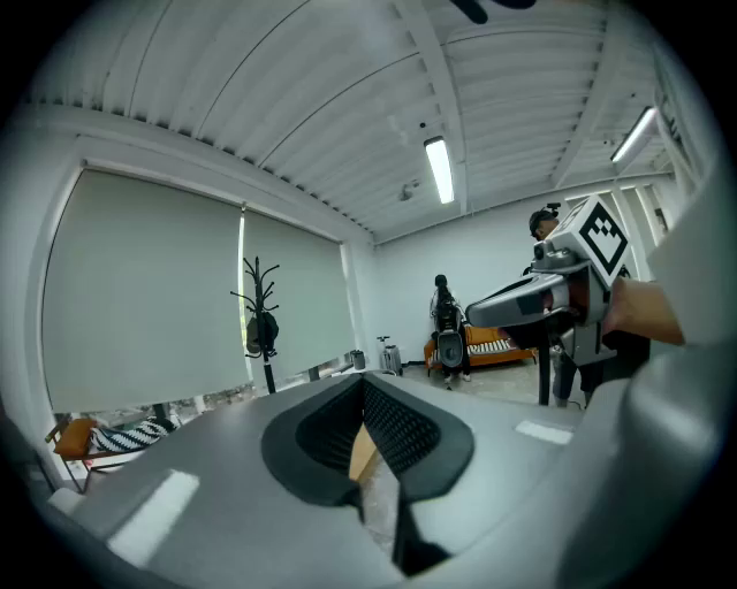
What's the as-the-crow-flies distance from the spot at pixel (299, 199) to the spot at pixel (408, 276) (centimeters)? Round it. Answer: Roughly 246 cm
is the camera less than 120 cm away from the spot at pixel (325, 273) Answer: Nope
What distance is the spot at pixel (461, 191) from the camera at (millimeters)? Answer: Roughly 2183 mm
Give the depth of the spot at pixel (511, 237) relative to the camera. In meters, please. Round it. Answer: Roughly 2.54 m
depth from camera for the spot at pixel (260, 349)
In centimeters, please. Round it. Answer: Roughly 107 cm
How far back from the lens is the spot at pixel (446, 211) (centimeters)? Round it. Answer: Roughly 298 cm
